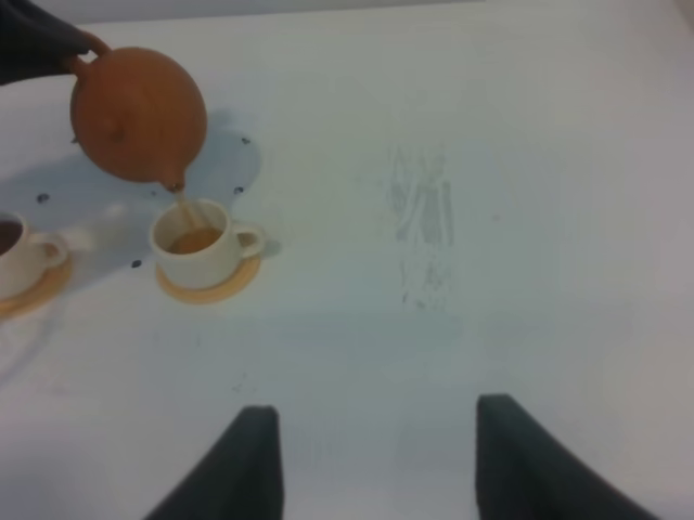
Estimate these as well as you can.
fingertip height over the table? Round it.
23 centimetres
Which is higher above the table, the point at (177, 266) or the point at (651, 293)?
the point at (177, 266)
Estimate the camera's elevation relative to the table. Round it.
34 centimetres
